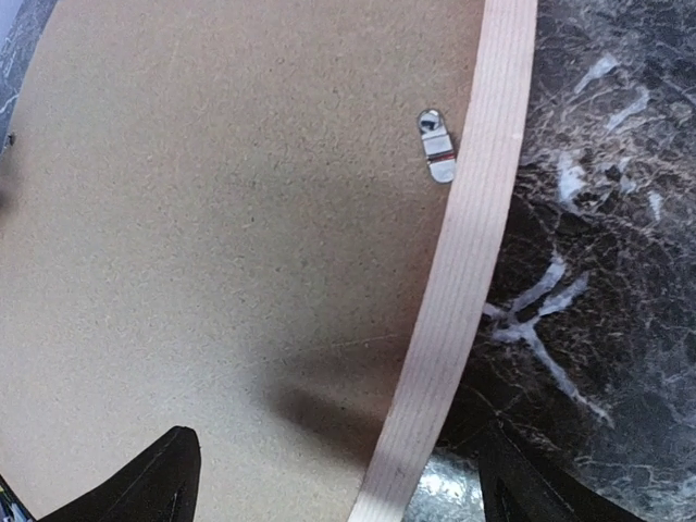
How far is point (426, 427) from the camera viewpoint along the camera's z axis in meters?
0.092

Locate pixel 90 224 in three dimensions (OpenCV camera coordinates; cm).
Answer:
(-11.9, -1.8, 15.1)

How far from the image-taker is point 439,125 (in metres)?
0.102

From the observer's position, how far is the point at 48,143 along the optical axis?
0.174 m

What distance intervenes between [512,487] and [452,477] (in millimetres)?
37

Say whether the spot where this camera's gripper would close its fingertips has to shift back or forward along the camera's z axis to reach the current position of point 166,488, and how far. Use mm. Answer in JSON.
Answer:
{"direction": "back", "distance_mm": 22}

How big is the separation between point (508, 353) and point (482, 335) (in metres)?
0.010

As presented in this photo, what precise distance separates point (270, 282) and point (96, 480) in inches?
6.25

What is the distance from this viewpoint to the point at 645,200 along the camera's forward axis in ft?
0.286

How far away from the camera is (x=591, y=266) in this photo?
0.094 meters

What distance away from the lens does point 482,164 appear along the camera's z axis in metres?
0.088

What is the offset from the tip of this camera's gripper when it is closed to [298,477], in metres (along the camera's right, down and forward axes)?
(-0.014, 0.023, 0.021)

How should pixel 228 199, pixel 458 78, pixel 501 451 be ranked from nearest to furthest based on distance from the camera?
pixel 501 451 → pixel 458 78 → pixel 228 199

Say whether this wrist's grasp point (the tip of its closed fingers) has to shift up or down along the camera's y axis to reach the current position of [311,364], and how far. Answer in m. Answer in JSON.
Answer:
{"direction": "up", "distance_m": 0.019}

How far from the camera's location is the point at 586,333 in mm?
94

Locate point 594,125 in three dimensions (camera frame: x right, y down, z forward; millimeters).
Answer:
(81, -43, 94)

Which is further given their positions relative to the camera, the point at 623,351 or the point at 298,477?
the point at 298,477

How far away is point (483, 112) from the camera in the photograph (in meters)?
0.088

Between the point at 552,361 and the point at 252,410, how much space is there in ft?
0.329

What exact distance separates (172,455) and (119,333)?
8.7cm

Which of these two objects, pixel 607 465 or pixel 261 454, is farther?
pixel 261 454

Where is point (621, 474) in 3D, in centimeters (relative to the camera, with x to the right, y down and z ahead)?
(9.4, 7.0, 8.4)

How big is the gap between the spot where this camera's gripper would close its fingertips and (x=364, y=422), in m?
0.017

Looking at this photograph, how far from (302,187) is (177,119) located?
7.0cm

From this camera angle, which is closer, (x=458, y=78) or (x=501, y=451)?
(x=501, y=451)

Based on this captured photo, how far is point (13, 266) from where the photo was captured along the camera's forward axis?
18.1 cm

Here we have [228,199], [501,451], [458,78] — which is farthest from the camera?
[228,199]
